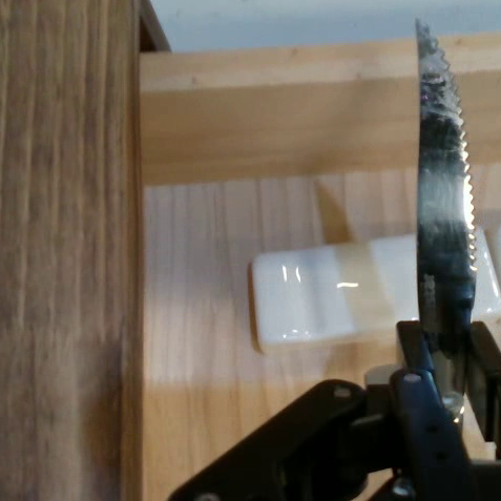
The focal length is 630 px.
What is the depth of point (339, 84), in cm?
22.3
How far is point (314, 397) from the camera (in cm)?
13.2
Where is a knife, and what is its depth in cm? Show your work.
Pixel: (445, 237)
Edges: (417, 221), (472, 220)
Size in pixels = √((472 − 417)² + (221 − 220)²) = 55 px
Actual size ≈ 1.4 cm
Depth = focal length × actual size ÷ size in pixels = 630 × 1.4 ÷ 55 = 16.0 cm
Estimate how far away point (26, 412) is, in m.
0.17
